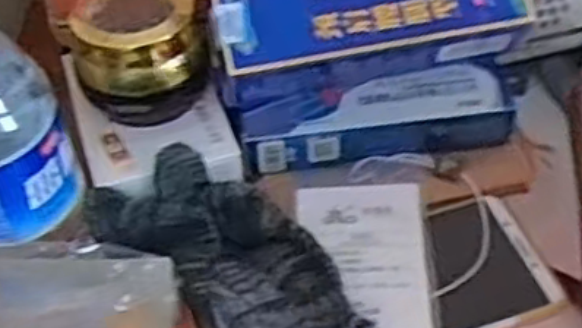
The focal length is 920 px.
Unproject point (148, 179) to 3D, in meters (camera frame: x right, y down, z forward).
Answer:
(-0.069, 0.008, 0.446)

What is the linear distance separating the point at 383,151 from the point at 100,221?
149 mm

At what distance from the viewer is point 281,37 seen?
440 millimetres

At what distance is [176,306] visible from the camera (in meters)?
0.387

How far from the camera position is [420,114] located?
0.464 meters

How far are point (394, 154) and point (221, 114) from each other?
9.1cm

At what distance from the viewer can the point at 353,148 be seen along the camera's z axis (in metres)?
0.468

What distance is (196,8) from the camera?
454mm

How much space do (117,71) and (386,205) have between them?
145mm

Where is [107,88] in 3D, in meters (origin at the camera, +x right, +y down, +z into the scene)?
(-0.089, -0.036, 0.449)

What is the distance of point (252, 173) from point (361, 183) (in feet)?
0.182

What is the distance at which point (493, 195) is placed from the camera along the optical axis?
46.1 cm

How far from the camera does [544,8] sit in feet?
1.789

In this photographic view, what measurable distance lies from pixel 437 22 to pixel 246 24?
9.3cm

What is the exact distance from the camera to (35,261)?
38.6 cm

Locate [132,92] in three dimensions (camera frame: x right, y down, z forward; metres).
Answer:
(-0.077, -0.034, 0.452)

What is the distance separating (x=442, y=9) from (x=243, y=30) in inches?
3.83

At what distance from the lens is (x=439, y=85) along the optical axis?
475 mm
